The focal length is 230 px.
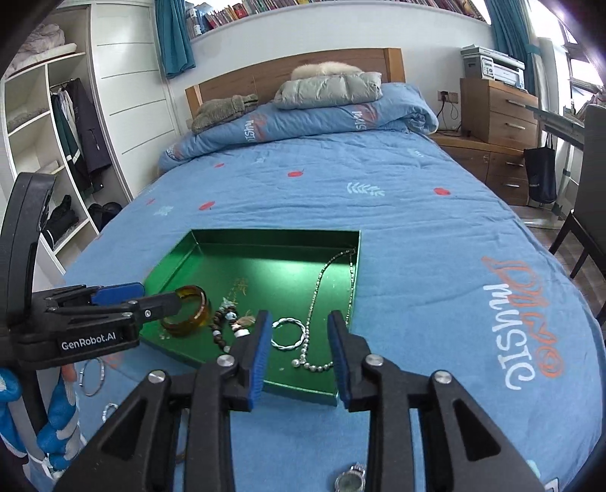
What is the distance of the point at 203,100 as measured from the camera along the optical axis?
53.87 inches

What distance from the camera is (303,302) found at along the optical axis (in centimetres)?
27.2

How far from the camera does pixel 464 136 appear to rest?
3.578 feet

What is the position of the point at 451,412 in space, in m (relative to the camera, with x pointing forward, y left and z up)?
(0.047, -0.047, -0.048)

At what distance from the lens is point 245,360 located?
79 mm

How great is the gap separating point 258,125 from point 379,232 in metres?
0.976

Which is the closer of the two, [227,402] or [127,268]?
[227,402]

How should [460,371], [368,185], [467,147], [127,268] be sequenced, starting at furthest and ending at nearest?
[467,147] > [368,185] > [127,268] > [460,371]

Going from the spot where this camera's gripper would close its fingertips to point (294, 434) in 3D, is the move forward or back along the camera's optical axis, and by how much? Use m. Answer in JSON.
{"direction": "forward", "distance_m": 0.027}

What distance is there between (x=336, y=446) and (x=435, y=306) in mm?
182

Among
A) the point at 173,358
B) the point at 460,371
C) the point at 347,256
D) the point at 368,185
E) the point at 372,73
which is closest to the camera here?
the point at 460,371

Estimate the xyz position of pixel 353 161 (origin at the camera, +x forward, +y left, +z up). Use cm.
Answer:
(65.2, -16.4, 28.2)

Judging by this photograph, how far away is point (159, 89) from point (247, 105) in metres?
1.000

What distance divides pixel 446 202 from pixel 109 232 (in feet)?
3.364

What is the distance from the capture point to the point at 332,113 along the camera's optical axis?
95.7cm

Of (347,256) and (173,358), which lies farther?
(347,256)

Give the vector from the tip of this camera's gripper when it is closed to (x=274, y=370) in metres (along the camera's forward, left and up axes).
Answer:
(0.079, 0.026, -0.077)

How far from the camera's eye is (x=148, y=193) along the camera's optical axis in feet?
2.814

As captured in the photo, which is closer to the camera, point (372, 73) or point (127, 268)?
point (127, 268)

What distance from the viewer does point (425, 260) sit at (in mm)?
289

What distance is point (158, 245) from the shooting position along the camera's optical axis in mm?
448

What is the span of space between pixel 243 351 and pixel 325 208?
39.3cm

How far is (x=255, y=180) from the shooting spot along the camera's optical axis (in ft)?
2.117

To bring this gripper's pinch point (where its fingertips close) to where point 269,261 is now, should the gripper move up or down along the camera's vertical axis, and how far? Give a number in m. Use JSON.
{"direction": "up", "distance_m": 0.026}

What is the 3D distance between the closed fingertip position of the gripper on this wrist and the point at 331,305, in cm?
13.9

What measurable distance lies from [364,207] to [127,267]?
1.707 ft

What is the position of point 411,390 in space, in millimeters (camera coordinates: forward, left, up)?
(64, -39, -47)
